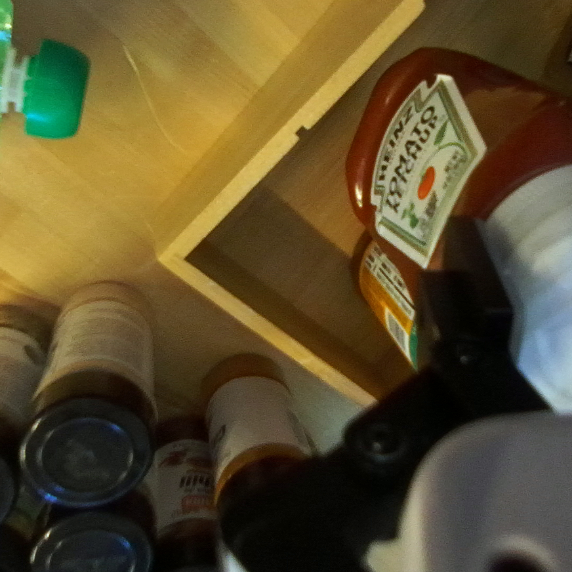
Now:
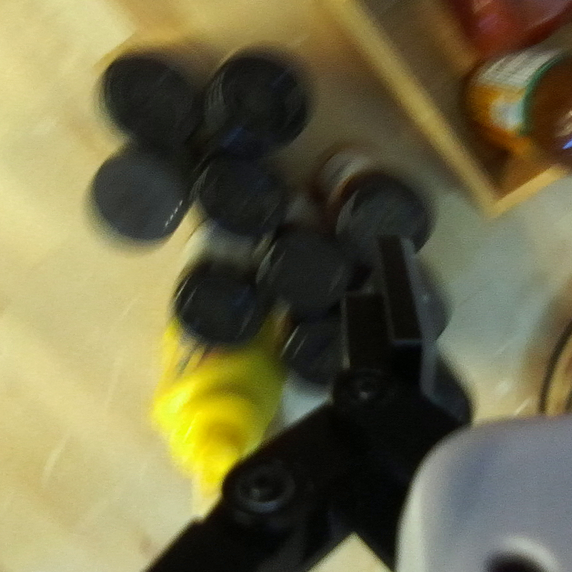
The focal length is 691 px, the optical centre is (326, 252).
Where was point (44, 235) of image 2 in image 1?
out of view
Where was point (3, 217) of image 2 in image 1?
out of view
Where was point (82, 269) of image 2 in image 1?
out of view
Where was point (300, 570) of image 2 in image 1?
on the gripper
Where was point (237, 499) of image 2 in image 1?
on the gripper
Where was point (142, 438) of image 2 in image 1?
out of view
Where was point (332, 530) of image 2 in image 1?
on the gripper
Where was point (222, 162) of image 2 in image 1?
[54, 533]
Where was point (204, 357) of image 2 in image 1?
out of view
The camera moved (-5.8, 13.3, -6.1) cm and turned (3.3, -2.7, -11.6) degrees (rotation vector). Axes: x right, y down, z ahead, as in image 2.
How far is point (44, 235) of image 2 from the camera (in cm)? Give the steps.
Same point in image 1: out of view, so can't triangulate
Depth by eye ≈ 40.9 cm
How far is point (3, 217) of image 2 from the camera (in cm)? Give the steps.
Same point in image 1: out of view, so can't triangulate
Depth by eye ≈ 40.2 cm
